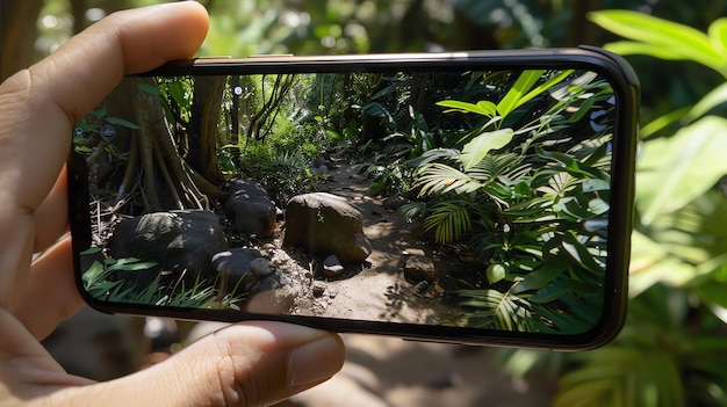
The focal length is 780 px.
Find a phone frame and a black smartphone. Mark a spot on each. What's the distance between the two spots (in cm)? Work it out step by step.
Phone frame: at (424, 60), depth ≈ 20.2 cm
Black smartphone: at (365, 196), depth ≈ 20.7 cm
Offset in the image plane ≈ 3.9 cm
Depth offset = 20.7 − 20.2 = 0.5 cm
Straight-line distance = √(offset in the image plane² + depth offset²) = √(3.9² + 0.5²) = 3.9 cm
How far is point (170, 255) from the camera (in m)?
0.224
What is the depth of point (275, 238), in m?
0.214
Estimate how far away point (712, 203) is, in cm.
29.1
